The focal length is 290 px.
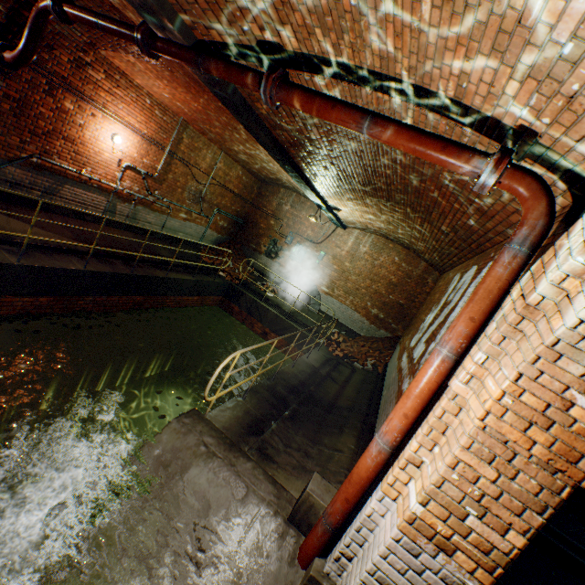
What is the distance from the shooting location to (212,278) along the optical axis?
1153 cm

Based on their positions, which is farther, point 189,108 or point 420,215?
point 189,108

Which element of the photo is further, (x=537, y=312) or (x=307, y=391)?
(x=307, y=391)

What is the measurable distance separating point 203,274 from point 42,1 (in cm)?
785

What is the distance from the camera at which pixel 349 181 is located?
22.4ft

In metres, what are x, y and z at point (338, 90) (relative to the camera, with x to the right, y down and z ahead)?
(0.56, -2.46, 3.56)

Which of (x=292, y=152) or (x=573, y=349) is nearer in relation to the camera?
(x=573, y=349)

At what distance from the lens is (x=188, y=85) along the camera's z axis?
22.0 feet

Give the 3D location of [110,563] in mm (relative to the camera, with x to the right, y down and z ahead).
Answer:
(-1494, 2220, 2396)

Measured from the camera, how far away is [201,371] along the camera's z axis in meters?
12.9

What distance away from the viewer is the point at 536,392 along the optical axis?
1913 millimetres

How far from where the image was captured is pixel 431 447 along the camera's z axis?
2.45m

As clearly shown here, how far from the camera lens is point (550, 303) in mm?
1956

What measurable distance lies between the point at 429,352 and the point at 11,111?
9413mm

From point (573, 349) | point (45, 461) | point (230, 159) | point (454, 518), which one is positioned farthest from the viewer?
point (230, 159)

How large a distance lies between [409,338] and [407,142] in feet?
23.5

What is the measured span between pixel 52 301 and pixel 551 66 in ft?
28.0

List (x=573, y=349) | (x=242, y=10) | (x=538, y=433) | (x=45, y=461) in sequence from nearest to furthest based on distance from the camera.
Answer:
1. (x=573, y=349)
2. (x=538, y=433)
3. (x=242, y=10)
4. (x=45, y=461)

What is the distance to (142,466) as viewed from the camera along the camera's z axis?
3.17 metres

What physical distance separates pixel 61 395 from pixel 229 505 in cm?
764

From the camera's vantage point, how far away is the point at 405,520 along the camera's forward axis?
2.25 metres

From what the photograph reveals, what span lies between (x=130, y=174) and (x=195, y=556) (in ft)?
30.9

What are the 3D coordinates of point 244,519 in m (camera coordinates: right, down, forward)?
(-0.50, 2.38, 3.06)
